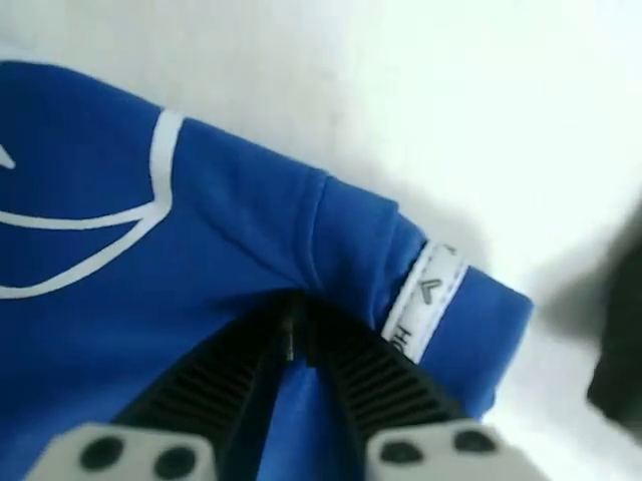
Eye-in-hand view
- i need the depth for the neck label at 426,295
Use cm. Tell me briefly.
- Approximately 11.1cm.
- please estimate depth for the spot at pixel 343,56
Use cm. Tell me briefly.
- Looks like 10.1cm.
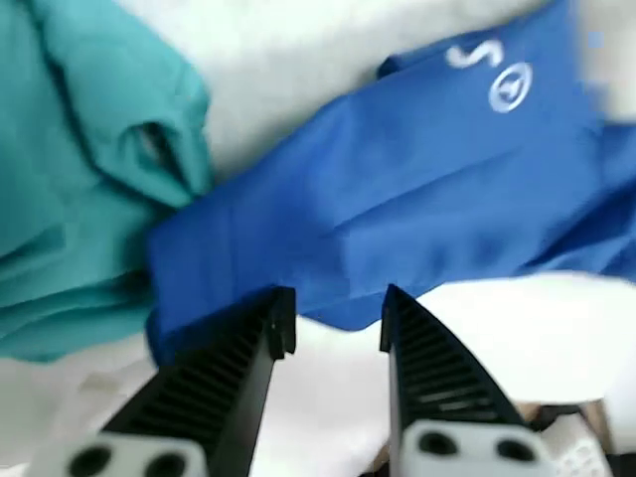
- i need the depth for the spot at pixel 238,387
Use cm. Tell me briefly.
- Approximately 9.3cm.
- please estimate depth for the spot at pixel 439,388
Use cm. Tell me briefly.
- Looks like 8.9cm.
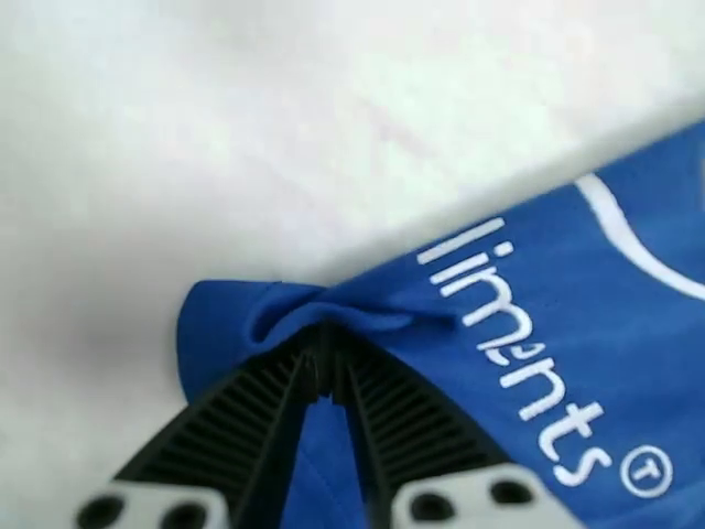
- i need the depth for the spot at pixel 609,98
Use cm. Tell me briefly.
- Approximately 14.0cm.
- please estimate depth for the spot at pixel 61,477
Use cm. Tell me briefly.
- Looks like 14.1cm.
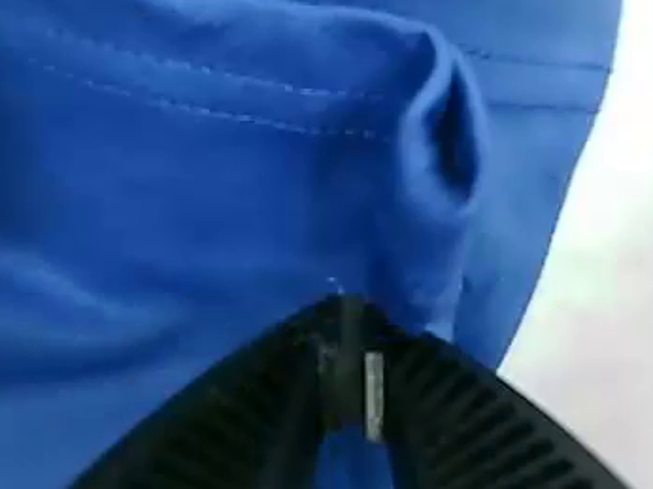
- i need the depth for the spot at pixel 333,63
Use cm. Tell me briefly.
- Approximately 13.4cm.
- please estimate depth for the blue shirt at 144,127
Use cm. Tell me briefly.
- Looks like 13.9cm.
